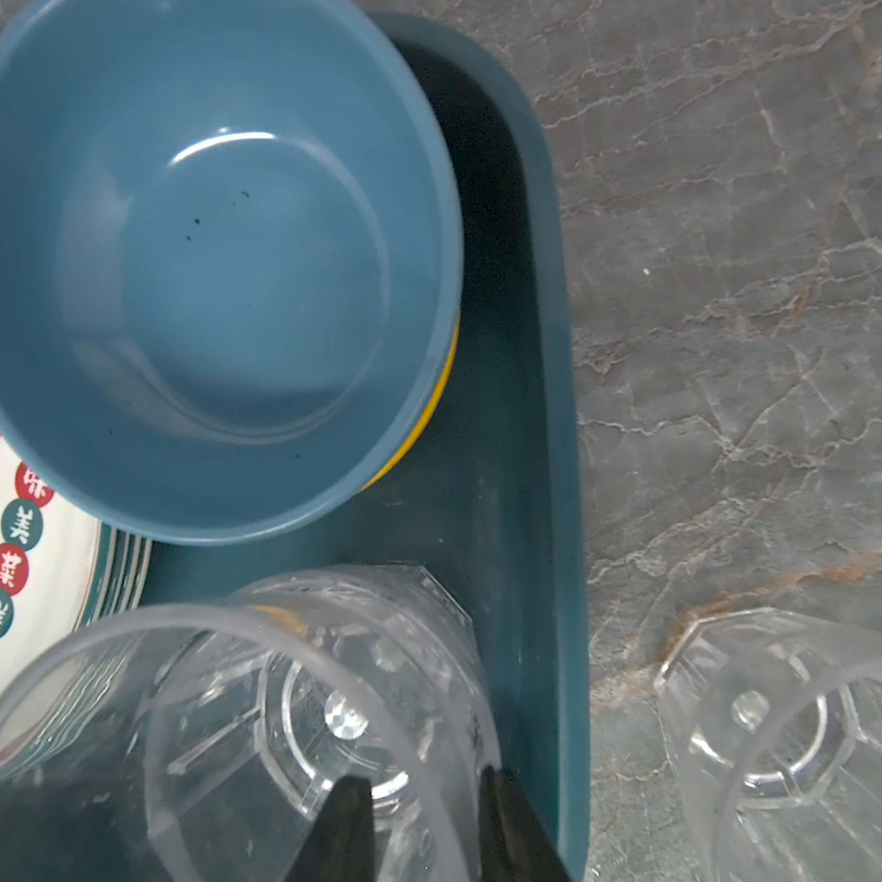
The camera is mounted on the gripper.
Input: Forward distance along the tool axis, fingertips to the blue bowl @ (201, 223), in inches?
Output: approximately 4.3 in
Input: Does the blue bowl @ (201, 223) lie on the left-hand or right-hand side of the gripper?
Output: left
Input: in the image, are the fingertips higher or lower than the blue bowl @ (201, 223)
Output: lower
